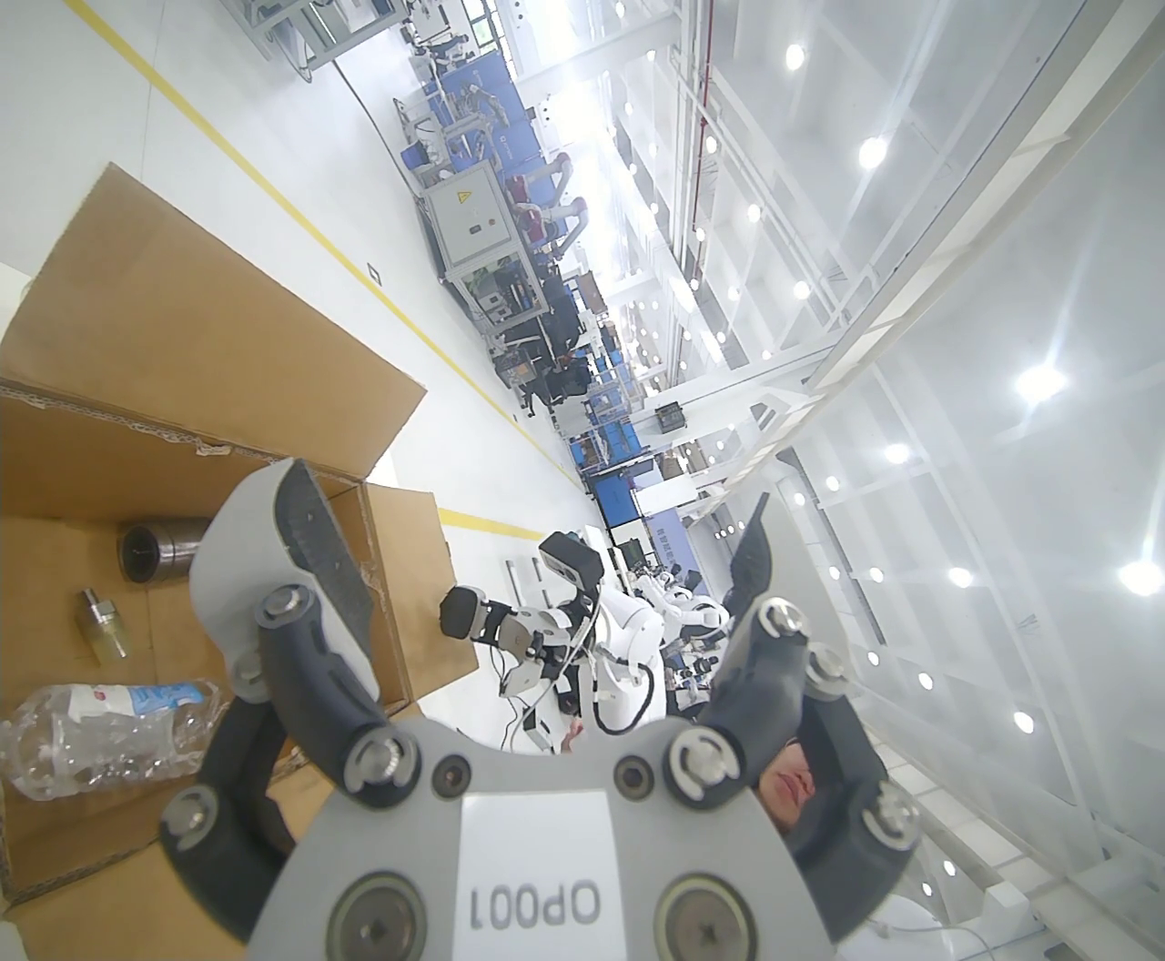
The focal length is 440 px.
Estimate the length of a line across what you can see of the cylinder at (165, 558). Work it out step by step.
Actual span ≈ 5.3 cm
Opposite edges: (163, 520), (167, 581)
Span in pixels = √((167 − 163)² + (581 − 520)²) = 61 px
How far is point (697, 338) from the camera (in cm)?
807.2
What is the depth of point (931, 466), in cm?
573.1
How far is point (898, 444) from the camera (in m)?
6.137
